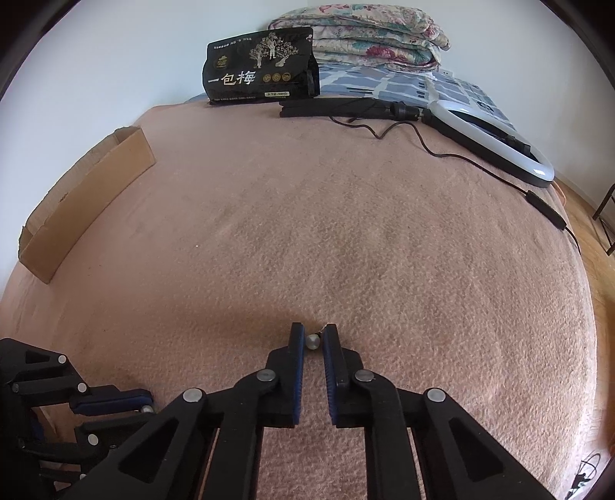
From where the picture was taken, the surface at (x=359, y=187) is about 0.195 metres away.
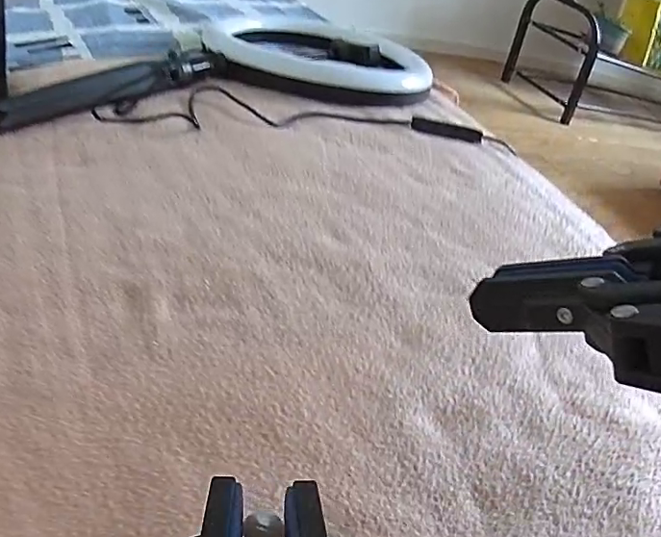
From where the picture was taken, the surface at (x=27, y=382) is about 0.230 metres away.
